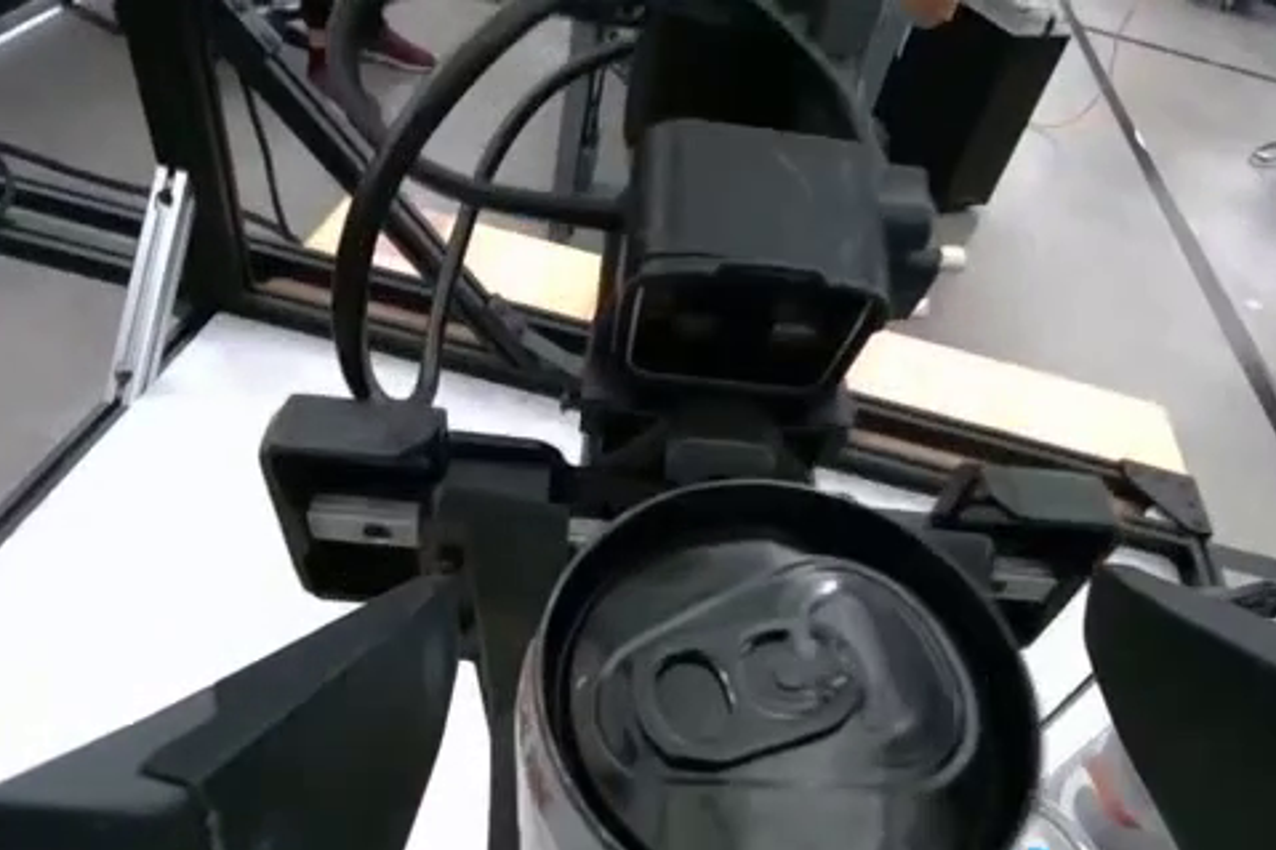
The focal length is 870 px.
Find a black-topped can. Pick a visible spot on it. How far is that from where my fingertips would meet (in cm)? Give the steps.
Where the fingertips would meet: at (771, 629), depth ≈ 10.9 cm
Black-topped can: at (779, 736), depth ≈ 9.4 cm
Forward = object depth - fingertip depth = 9.4 - 10.9 = -1.5 cm
Right of the fingertips ≈ -0.1 cm
Down from the fingertips ≈ 0.9 cm
Total distance = √(forward² + right² + down²) = √((-1.5)² + (-0.1)² + 0.9²) = 1.8 cm
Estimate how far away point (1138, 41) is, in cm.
416.9
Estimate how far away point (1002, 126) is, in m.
2.616
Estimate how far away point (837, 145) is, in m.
0.170
